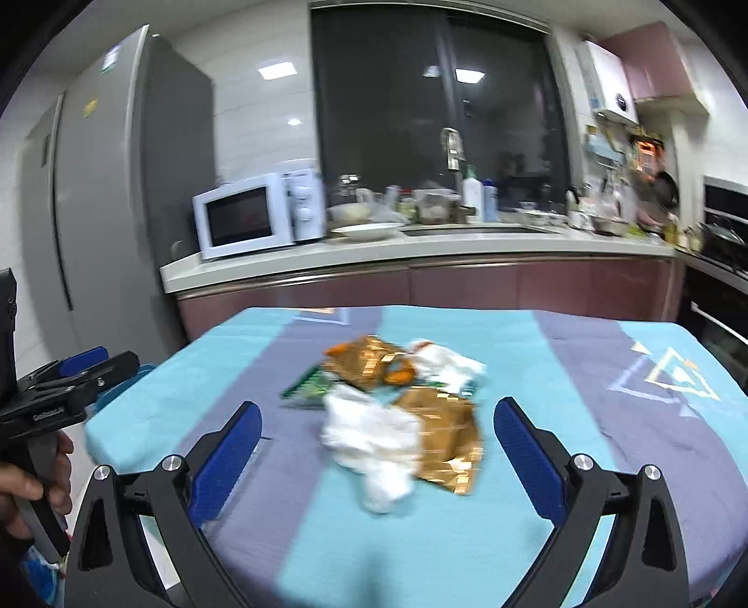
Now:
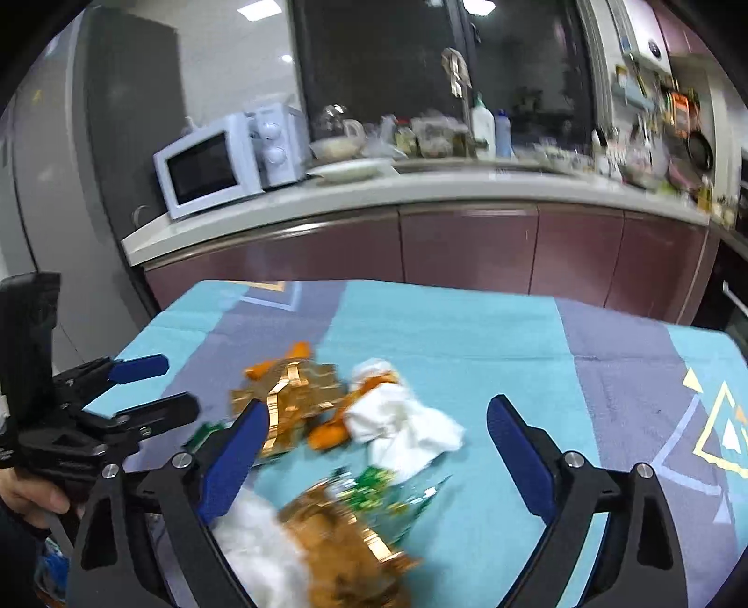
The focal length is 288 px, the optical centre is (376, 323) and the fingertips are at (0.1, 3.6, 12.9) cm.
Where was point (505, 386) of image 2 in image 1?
[498, 355]
